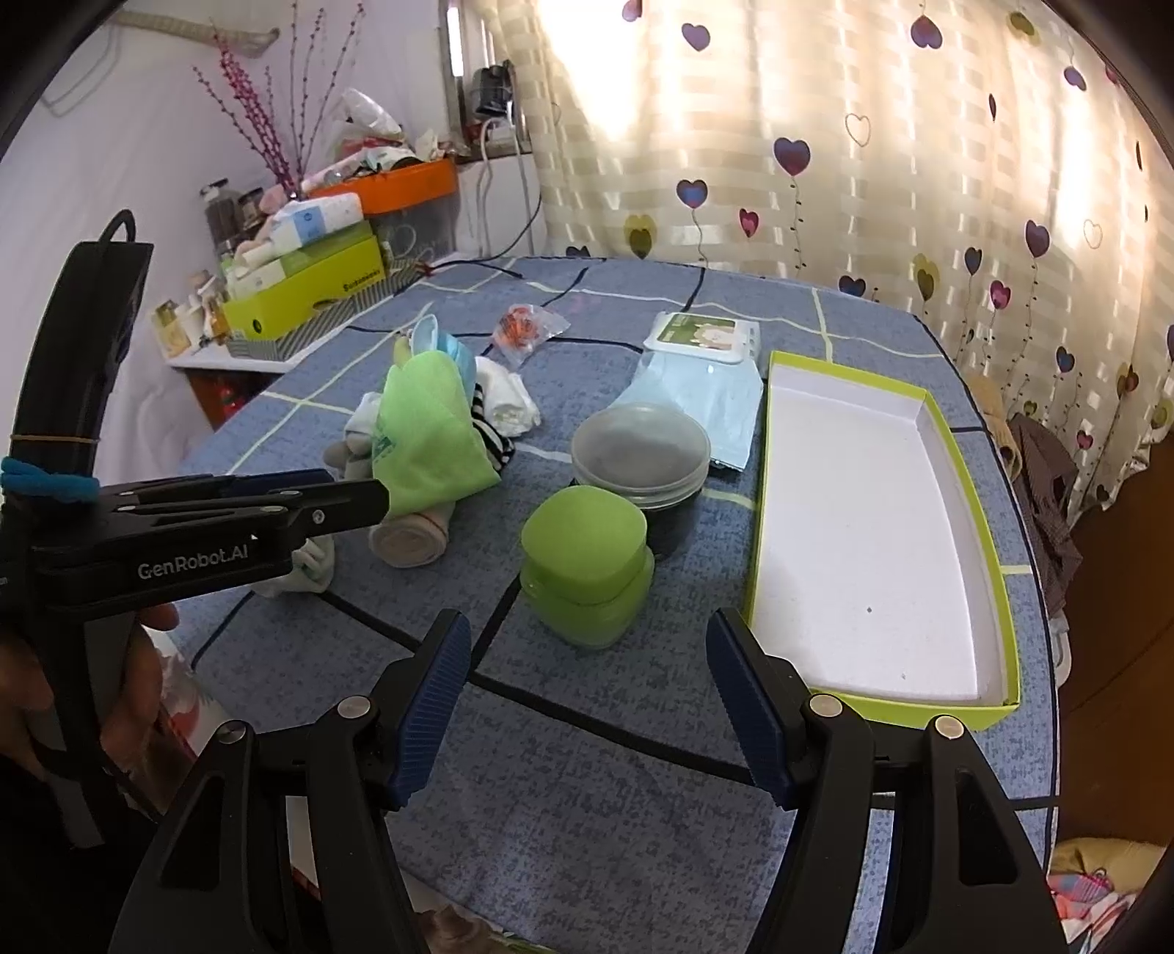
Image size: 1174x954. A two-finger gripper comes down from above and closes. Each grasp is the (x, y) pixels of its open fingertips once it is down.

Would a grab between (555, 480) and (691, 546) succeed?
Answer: Yes

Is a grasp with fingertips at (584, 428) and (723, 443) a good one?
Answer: No

